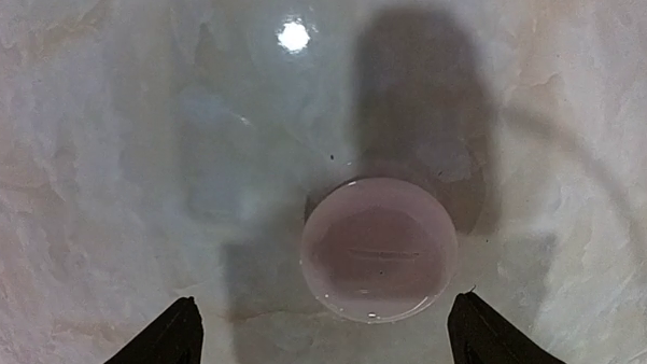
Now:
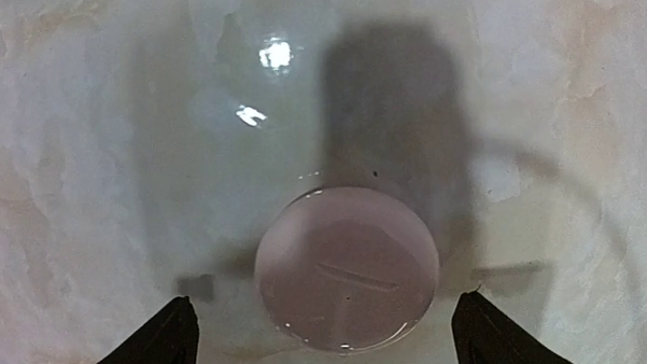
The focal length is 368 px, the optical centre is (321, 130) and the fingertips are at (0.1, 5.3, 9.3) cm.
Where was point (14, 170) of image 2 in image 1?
[34, 161]
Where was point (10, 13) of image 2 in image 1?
[23, 27]
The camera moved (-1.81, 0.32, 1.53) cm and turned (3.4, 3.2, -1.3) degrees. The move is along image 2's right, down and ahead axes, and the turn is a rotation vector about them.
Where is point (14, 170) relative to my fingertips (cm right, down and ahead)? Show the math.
Match in image 1: (34, 161)
Lens distortion: too large to triangulate
Depth by eye ≈ 10.4 cm
Right of the camera ≈ -11.5 cm
Down from the camera ≈ 1.5 cm
Offset = (right, down, depth) − fingertips = (-11.5, 1.5, 10.4) − (0.1, 5.3, 9.3) = (-11.6, -3.8, 1.1) cm
If I closed now, would that point be between the fingertips? no
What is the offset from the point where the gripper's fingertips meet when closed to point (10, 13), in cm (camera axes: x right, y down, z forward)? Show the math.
Match in image 1: (23, 27)
Lens distortion: large, but it has little effect on this depth
With the camera's turn undone = (23, 27) rotated by (-3.4, -3.2, 1.3) degrees = (-5, 39)
Parallax in y = 39 − 13 = 26 px
Pixels from centre = 39 − 130 = -91 px
Depth = (focal length × move down − pixels from centre × move ahead) ÷ parallax = (368 × 0.32 − (-91) × 1.53) ÷ 26 = (117.76 − (-139.23)) ÷ 26 = 256.99 ÷ 26 = 9.9 cm
Right of the camera ≈ -11.7 cm
Down from the camera ≈ -4.4 cm
Offset = (right, down, depth) − fingertips = (-11.7, -4.4, 9.9) − (0.1, 5.3, 9.3) = (-11.8, -9.7, 0.6) cm
If I closed now, would that point be between the fingertips? no
